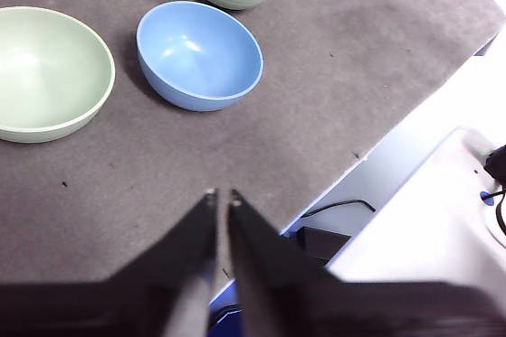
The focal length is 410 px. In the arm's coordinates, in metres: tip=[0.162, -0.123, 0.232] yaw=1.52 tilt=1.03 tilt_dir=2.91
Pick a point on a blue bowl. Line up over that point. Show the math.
Blue bowl: at (199, 56)
Where the gripper would land: (136, 334)
Offset right in the image ~ 0.037 m
Offset up in the image ~ 0.294 m
Image right, in the arm's axes = (cos(yaw), sin(yaw)) = (cos(1.52), sin(1.52)) = (0.051, 0.999)
Image up, in the arm's axes = (-sin(yaw), cos(yaw)) = (-0.999, 0.051)
Move = offset right * image right + offset up * image up = 0.037 * (0.051, 0.999) + 0.294 * (-0.999, 0.051) = (-0.292, 0.052) m
Target = tip + move = (0.162, -0.123) + (-0.292, 0.052) = (-0.130, -0.071) m
Distance to move = sqrt((-0.292)**2 + 0.052**2) = 0.297 m
Lined up before the move (within 0.02 m)? 0.297 >= 0.02, so no
